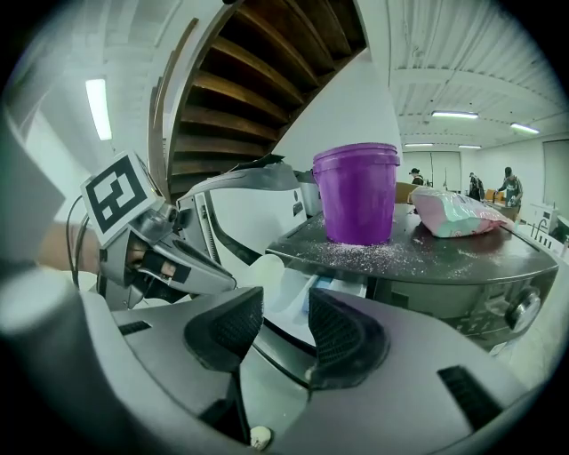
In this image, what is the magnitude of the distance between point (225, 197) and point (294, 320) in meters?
0.473

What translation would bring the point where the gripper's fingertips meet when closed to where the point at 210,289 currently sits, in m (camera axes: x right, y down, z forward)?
(-0.076, 0.021, 0.022)

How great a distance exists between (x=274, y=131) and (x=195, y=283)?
1.935 metres

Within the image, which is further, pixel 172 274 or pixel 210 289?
pixel 210 289

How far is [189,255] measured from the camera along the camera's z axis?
0.128 m

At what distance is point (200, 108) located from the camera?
2.581ft

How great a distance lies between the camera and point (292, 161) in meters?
1.675

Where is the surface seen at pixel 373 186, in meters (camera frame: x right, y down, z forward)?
(0.137, -0.056, 0.183)

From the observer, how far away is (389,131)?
102.2 cm

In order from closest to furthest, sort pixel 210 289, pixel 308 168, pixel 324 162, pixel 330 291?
1. pixel 330 291
2. pixel 210 289
3. pixel 324 162
4. pixel 308 168

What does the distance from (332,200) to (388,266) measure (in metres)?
0.139

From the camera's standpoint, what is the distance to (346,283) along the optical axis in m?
0.200

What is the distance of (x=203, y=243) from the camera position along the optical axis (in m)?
0.599

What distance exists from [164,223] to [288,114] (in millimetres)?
1915

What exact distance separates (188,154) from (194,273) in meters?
1.437

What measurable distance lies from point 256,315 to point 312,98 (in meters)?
1.938

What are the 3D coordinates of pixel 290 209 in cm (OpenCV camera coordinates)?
(2.2, -5.9, 59.6)

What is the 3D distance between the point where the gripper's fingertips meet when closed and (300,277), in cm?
15.2

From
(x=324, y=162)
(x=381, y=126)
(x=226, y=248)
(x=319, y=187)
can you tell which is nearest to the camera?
(x=324, y=162)

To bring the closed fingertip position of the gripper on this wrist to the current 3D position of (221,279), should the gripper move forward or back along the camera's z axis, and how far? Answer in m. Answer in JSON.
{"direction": "forward", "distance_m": 0.030}

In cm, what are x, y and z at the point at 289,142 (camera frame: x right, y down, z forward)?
(5.2, -103.9, 159.7)

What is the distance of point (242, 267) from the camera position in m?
0.524

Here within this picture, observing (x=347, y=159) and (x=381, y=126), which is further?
(x=381, y=126)

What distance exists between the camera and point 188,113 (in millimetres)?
726

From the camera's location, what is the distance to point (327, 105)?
120.1 cm

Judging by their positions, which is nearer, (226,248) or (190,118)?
(226,248)

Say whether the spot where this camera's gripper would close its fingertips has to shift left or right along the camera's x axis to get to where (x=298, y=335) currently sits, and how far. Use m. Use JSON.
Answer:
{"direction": "right", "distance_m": 0.022}
